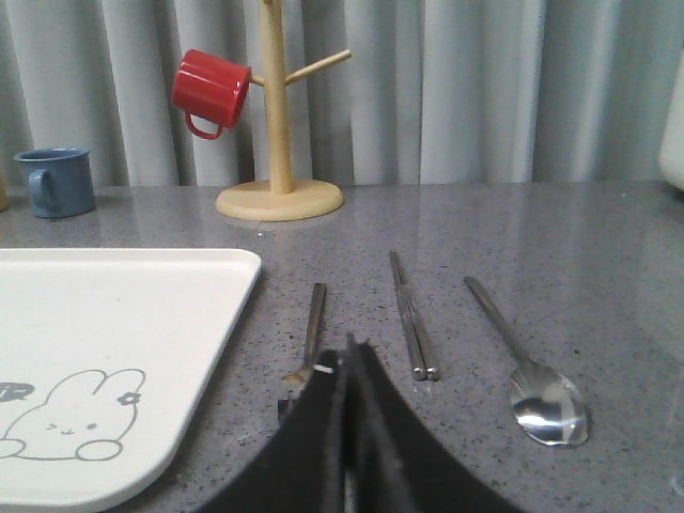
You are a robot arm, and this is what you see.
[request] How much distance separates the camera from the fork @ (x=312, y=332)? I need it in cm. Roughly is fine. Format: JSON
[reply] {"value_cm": 33}
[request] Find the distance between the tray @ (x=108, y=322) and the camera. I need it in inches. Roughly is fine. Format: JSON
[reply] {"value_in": 14}
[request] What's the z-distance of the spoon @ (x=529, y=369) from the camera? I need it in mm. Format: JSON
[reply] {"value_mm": 290}
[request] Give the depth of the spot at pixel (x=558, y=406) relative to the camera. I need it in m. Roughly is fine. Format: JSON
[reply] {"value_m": 0.26}
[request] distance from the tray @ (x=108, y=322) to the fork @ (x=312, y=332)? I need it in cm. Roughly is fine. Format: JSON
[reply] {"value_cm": 14}
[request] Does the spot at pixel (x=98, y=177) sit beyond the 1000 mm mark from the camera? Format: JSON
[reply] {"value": false}
